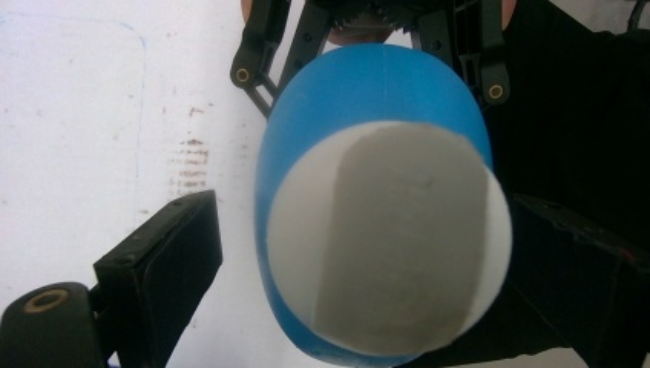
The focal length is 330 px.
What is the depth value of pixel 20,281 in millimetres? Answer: Approximately 375 mm.
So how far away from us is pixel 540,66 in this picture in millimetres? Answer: Depth: 428 mm.
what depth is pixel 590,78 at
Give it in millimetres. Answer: Roughly 402 mm.
